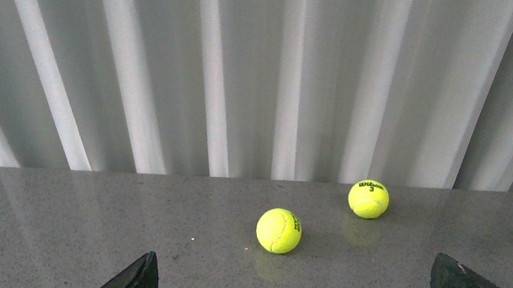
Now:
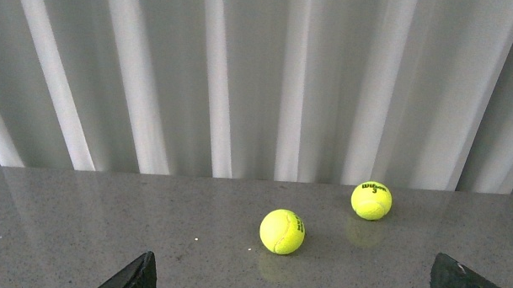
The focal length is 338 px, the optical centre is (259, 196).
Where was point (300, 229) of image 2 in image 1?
[296, 228]
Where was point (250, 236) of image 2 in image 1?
[247, 235]
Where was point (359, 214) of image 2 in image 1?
[356, 212]
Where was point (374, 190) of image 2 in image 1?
[371, 189]
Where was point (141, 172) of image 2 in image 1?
[138, 171]
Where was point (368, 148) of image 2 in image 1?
[365, 146]
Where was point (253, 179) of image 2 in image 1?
[250, 178]
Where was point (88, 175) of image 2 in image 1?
[83, 175]
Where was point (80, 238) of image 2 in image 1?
[76, 239]
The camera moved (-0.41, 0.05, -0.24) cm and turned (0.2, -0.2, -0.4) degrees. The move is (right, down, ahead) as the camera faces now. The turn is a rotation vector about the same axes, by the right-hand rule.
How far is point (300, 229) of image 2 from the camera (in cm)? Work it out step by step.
Match in image 1: (296, 228)
Lens distortion: small
Corrected for the turn = (296, 228) rotated by (-0.2, 0.2, 0.4) degrees = (297, 229)
Disparity in x = 297 - 300 = -3 px, too small to triangulate
Estimated depth ≈ 49.5 cm
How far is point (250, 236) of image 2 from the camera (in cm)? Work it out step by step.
Match in image 1: (247, 235)
Lens distortion: small
Corrected for the turn = (247, 235) rotated by (-0.2, 0.2, 0.4) degrees = (248, 236)
Disparity in x = 248 - 250 = -2 px, too small to triangulate
Estimated depth ≈ 55.0 cm
